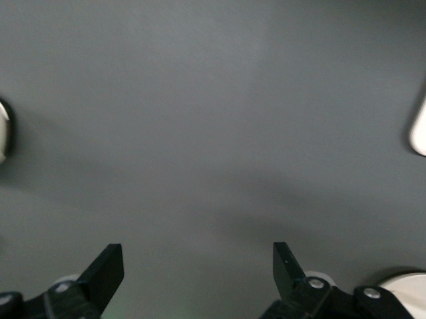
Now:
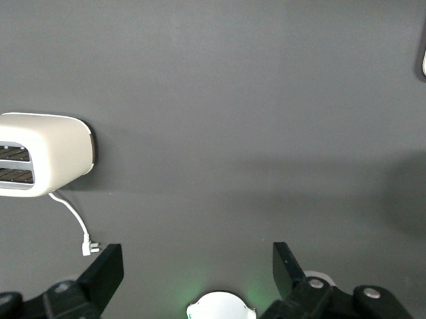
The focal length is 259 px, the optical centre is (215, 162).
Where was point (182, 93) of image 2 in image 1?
[128, 97]
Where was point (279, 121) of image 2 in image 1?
[235, 157]
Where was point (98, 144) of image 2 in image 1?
[16, 134]
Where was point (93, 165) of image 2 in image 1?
[5, 156]
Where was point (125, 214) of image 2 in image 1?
[35, 223]
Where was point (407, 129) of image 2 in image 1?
[380, 201]
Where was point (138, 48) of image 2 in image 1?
[85, 30]
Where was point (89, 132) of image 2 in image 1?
[6, 118]
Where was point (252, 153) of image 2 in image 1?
[197, 186]
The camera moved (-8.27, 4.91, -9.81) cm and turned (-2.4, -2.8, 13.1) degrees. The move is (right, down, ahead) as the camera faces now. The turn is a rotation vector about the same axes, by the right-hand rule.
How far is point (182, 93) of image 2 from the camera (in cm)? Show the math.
Match in image 1: (128, 97)
Lens distortion: small
With the camera's turn undone = (128, 97) rotated by (2.4, 2.8, -13.1) degrees = (127, 107)
Disparity in x = 127 − 182 = -55 px
Pixels from centre = 127 − 215 = -88 px
Depth = (focal length × move right − pixels from centre × move ahead) / disparity = (259 × (-8.27) − (-88) × (-9.81)) / (-55) = (-2141.93 − 863.28) / (-55) = -3005.21 / (-55) = 54.6 cm
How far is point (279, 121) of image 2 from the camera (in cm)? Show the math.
Match in image 1: (235, 157)
Lens distortion: small
With the camera's turn undone = (235, 157) rotated by (2.4, 2.8, -13.1) degrees = (245, 140)
Disparity in x = 245 − 279 = -34 px
Pixels from centre = 245 − 215 = 30 px
Depth = (focal length × move right − pixels from centre × move ahead) / disparity = (259 × (-8.27) − 30 × (-9.81)) / (-34) = (-2141.93 − (-294.3)) / (-34) = -1847.63 / (-34) = 54.3 cm
